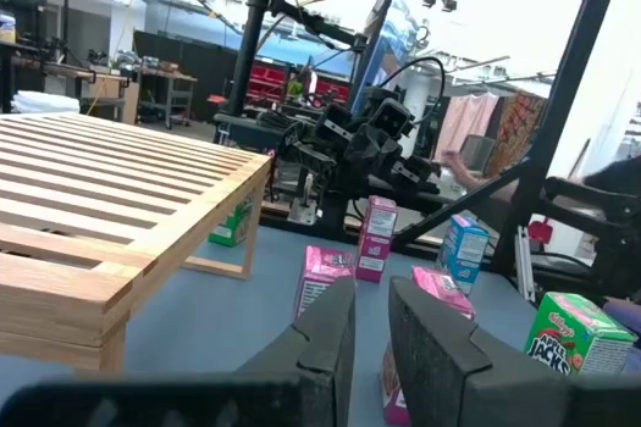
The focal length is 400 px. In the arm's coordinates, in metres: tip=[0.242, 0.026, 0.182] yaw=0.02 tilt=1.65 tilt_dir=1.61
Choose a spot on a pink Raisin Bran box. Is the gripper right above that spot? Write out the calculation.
Pink Raisin Bran box: at (426, 276)
Where the gripper would land: (346, 391)
Offset right in the image ≈ 0.087 m
Offset up in the image ≈ 0.227 m
Image right, in the arm's axes = (cos(yaw), sin(yaw)) = (cos(0.02), sin(0.02)) = (1.000, 0.020)
Image up, in the arm's axes = (-sin(yaw), cos(yaw)) = (-0.020, 1.000)
Move = offset right × image right + offset up × image up = 0.087 × (1.000, 0.020) + 0.227 × (-0.020, 1.000) = (0.082, 0.229) m
Goal = tip + move = (0.242, 0.026) + (0.082, 0.229) = (0.324, 0.255) m
Length of the move = √(0.082² + 0.229²) = 0.243 m
Lined up (within 0.02 m)? 0.243 ≥ 0.02, so no
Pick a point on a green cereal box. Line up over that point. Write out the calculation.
Green cereal box: at (579, 342)
Where the gripper would land: (346, 391)
Offset right in the image ≈ 0.223 m
Offset up in the image ≈ 0.199 m
Image right, in the arm's axes = (cos(yaw), sin(yaw)) = (cos(0.02), sin(0.02)) = (1.000, 0.020)
Image up, in the arm's axes = (-sin(yaw), cos(yaw)) = (-0.020, 1.000)
Move = offset right × image right + offset up × image up = 0.223 × (1.000, 0.020) + 0.199 × (-0.020, 1.000) = (0.219, 0.203) m
Goal = tip + move = (0.242, 0.026) + (0.219, 0.203) = (0.461, 0.229) m
Length of the move = √(0.219² + 0.203²) = 0.299 m
Lined up before the move (within 0.02 m)? 0.299 ≥ 0.02, so no
